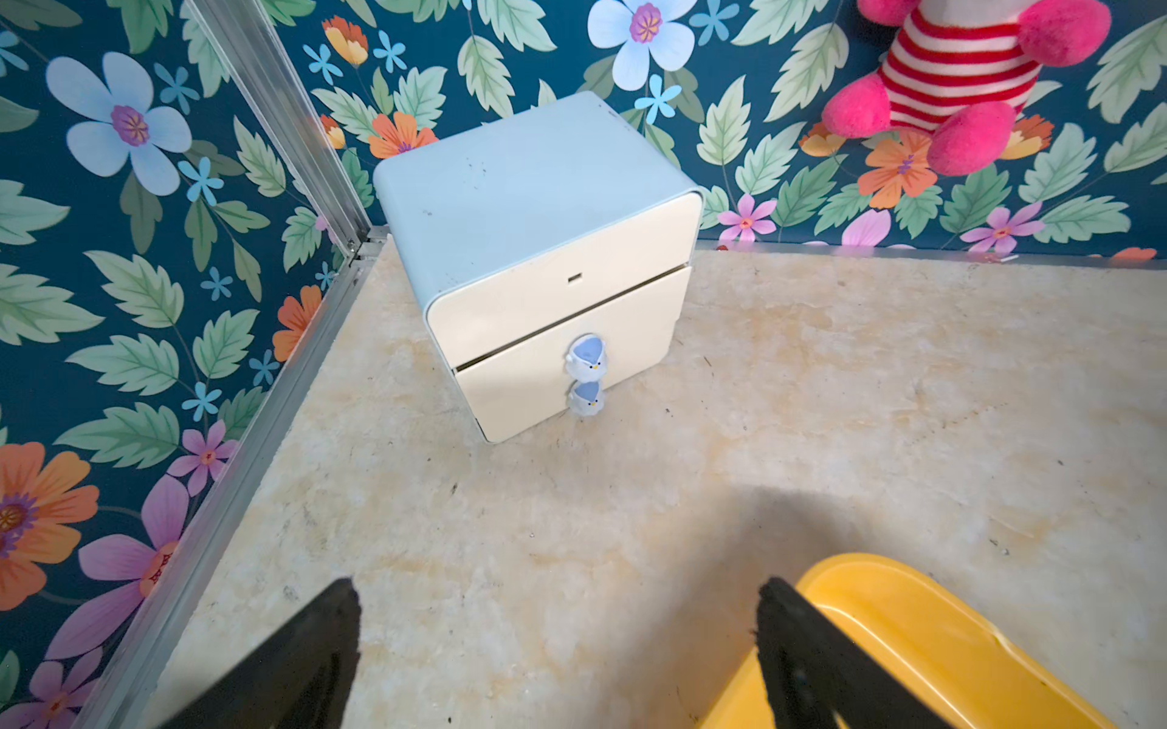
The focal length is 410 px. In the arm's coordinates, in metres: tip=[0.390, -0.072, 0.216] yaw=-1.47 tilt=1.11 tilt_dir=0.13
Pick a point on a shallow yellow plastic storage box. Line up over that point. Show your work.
Shallow yellow plastic storage box: pixel (933, 644)
Where the gripper would land: (585, 655)
Error right in the picture ≈ 0.195 m
Error up in the picture ≈ 0.002 m
Picture right, in the arm's axes = (cos(yaw), sin(yaw)) = (cos(-1.47), sin(-1.47)) = (0.101, -0.995)
Picture up, in the arm's axes = (-sin(yaw), cos(yaw)) = (0.995, 0.101)
Move = error right × picture right + error up × picture up = 0.195 × (0.101, -0.995) + 0.002 × (0.995, 0.101) = (0.022, -0.194) m
New position = tip + move = (0.390, -0.072) + (0.022, -0.194) = (0.412, -0.266) m
Distance to move = √(0.022² + (-0.194)²) = 0.195 m
Lined up already (within 0.02 m)? 0.195 ≥ 0.02, so no
